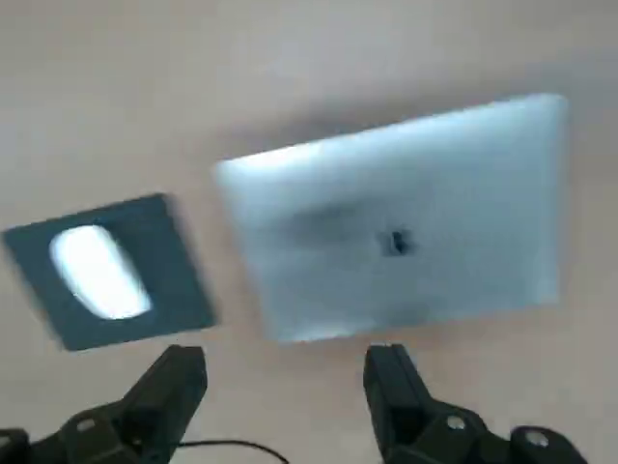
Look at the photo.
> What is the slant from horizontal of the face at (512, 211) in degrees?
1
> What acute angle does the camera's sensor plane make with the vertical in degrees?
69
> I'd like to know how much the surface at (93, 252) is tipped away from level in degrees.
3
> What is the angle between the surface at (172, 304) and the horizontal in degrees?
1
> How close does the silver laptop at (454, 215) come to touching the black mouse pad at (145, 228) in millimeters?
55
